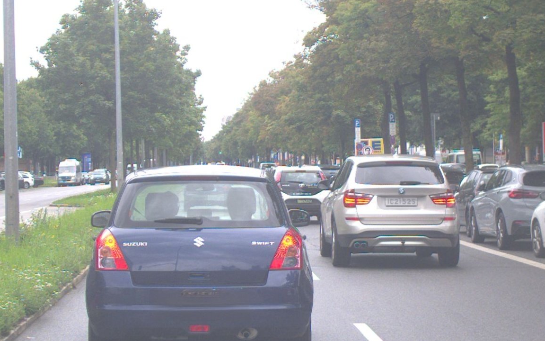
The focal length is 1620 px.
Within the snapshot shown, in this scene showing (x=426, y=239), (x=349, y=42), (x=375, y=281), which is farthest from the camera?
(x=349, y=42)

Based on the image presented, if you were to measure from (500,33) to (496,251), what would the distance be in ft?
59.4

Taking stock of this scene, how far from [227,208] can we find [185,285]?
23.5 inches

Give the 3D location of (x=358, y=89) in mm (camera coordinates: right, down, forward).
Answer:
(4008, -3769, 75961)

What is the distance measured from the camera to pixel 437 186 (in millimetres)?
22819

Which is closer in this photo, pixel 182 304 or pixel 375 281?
pixel 182 304

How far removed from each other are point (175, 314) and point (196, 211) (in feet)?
2.57

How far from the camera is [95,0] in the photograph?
7203 centimetres

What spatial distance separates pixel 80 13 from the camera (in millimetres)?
74464

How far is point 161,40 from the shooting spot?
72.4 metres

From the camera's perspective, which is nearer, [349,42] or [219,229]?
[219,229]

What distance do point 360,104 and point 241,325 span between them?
65.1 m

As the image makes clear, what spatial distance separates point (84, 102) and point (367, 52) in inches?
590

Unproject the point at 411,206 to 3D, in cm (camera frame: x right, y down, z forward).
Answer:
(195, 51, 2280)

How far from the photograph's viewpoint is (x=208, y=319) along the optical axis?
1108cm

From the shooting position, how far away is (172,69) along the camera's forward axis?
72.8 m

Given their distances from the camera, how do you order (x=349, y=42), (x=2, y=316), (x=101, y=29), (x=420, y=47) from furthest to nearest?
1. (x=101, y=29)
2. (x=349, y=42)
3. (x=420, y=47)
4. (x=2, y=316)

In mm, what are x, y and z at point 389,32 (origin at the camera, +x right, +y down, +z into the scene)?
(4194, -4923, 58611)

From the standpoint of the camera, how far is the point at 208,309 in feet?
36.2

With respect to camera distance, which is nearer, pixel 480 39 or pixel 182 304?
pixel 182 304

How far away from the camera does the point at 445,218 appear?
2284 cm

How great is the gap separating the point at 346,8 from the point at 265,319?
188 feet

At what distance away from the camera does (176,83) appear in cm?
7250
